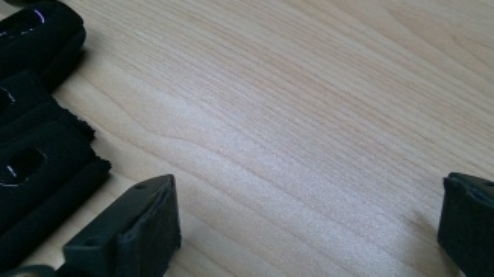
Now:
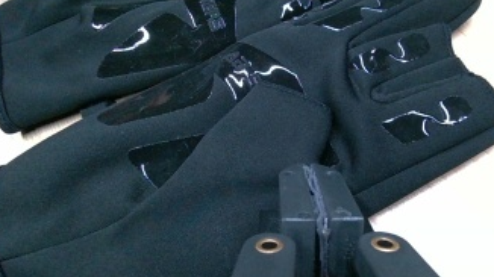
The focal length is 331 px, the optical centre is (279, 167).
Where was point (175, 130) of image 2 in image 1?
out of view
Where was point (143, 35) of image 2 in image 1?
out of view
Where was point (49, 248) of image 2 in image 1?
out of view
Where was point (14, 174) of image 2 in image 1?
out of view
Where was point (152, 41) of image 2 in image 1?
out of view
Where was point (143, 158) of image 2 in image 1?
out of view
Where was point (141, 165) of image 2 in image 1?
out of view
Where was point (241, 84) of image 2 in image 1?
out of view
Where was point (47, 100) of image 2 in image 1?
out of view
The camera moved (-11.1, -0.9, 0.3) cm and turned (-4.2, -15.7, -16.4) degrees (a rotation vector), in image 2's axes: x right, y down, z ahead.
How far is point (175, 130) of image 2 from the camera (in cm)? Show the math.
Same point in image 1: out of view, so can't triangulate
Depth by eye ≈ 15.1 cm
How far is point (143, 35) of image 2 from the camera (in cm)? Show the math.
Same point in image 1: out of view, so can't triangulate
Depth by eye ≈ 18.5 cm
